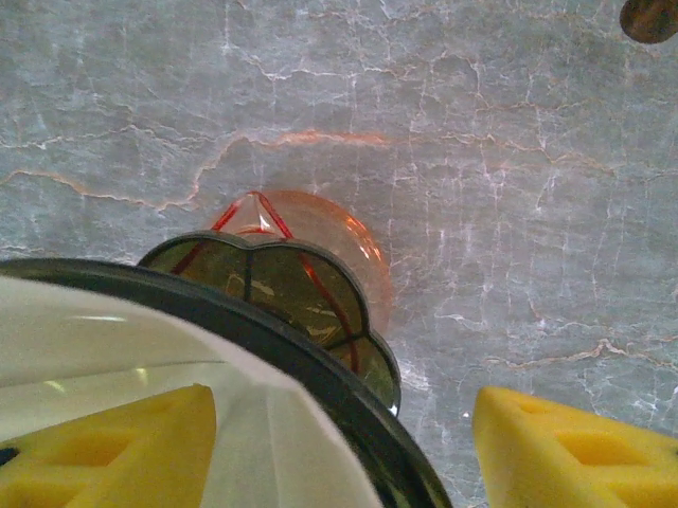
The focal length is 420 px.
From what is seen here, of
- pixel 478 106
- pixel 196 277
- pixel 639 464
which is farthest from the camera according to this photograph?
pixel 478 106

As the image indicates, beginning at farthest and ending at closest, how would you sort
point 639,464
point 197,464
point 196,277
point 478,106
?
1. point 478,106
2. point 196,277
3. point 197,464
4. point 639,464

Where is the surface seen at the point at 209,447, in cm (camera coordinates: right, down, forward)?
(-2.9, 4.3, 9.0)

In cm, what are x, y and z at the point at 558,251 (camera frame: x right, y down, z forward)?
(10.8, 0.0, 20.7)

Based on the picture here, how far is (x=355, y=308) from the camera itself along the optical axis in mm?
121

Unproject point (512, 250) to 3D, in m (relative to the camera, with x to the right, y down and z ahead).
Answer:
(0.085, 0.000, 0.208)

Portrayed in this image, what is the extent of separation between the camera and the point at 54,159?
8.35 inches

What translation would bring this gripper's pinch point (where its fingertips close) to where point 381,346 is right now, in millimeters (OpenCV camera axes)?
(11, -6, 31)

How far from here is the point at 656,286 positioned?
20.8cm

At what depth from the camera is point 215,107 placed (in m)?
0.203

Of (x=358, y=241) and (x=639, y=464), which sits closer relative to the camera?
(x=639, y=464)

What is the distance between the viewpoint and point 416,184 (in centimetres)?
20.5

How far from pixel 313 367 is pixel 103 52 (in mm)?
207

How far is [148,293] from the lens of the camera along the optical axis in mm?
72

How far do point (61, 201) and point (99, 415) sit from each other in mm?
184

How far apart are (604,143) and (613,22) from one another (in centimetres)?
5.3

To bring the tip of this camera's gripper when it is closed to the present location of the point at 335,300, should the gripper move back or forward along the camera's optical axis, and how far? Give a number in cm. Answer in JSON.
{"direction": "forward", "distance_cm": 2.8}

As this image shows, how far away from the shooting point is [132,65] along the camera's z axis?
202mm

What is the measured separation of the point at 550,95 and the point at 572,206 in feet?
0.179

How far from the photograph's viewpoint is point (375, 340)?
0.123m

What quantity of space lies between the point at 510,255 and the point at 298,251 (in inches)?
5.23

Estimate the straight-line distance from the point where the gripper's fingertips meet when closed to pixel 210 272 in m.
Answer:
0.057

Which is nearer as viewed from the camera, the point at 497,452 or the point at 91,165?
the point at 497,452

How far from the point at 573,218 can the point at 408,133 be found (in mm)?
92

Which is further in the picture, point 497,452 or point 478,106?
point 478,106

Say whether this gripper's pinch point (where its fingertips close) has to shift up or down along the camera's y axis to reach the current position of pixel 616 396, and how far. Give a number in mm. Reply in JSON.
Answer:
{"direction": "down", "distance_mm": 43}

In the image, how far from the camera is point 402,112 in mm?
199
